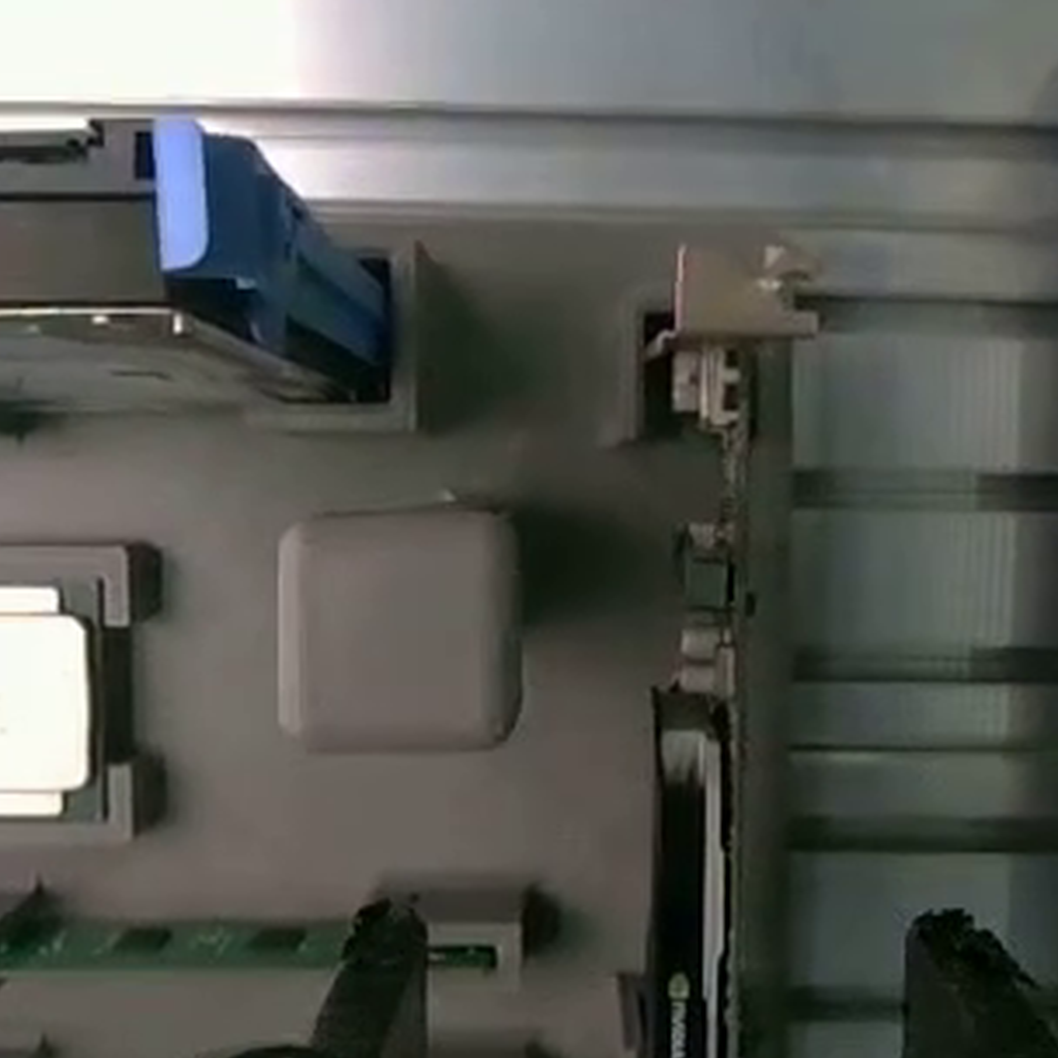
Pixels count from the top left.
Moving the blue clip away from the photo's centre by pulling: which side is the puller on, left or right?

Left.

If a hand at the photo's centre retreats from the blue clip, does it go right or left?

Right.

